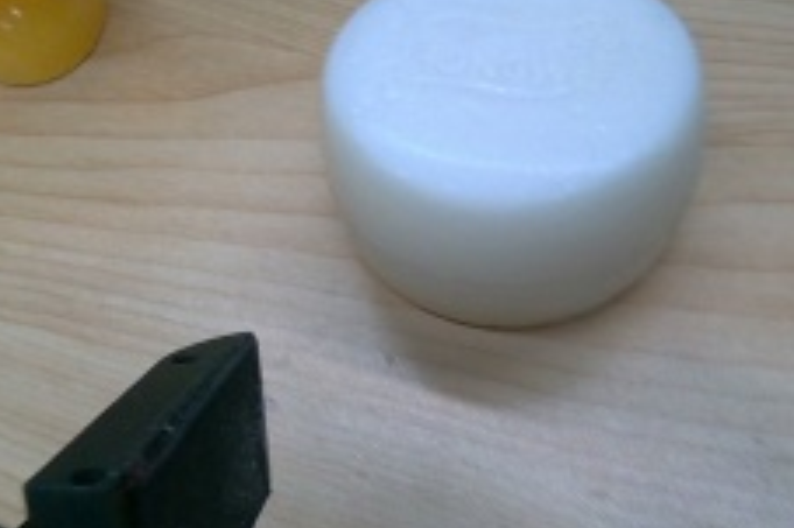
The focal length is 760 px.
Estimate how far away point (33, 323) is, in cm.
14.4
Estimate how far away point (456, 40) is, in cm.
12.5
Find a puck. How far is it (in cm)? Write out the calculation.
Location: (515, 124)
Endpoints: (327, 143), (701, 143)
Size in the image = 701 - 327 = 374 px
Physical size: about 5.9 cm
Distance from the camera = focal length * physical size / size in the image = 760 * 5.9 / 374 = 12.0 cm
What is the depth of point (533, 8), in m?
0.128
